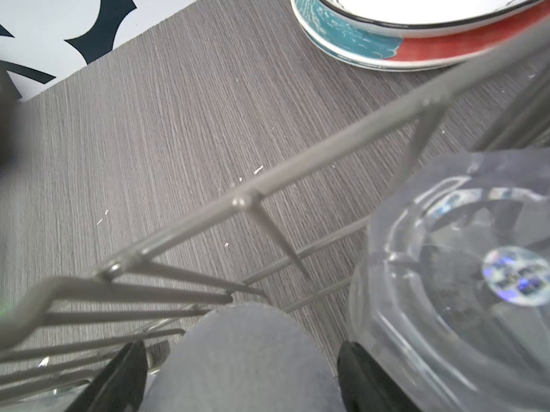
What's the distance from my viewpoint to the spot at <207, 45> (millimetres)? Format: JSON
=> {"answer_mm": 303}
Give me the range from the camera to the spot at <507, 18>. [millimetres] Format: JSON
=> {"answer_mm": 168}
Looking at this photo, what's the depth of the spot at <259, 62> (millimetres)? Format: JSON
=> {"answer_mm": 277}
how far apart the spot at <424, 32> and the spot at <195, 125>
[millimetres] Format: JSON
=> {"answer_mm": 199}
Check: the spot at <424, 32> nearer than 100 mm to camera? Format: JSON
=> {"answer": false}
The spot at <507, 18> from the spot at <76, 179>, distance (millimetres)? Format: JSON
=> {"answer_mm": 378}
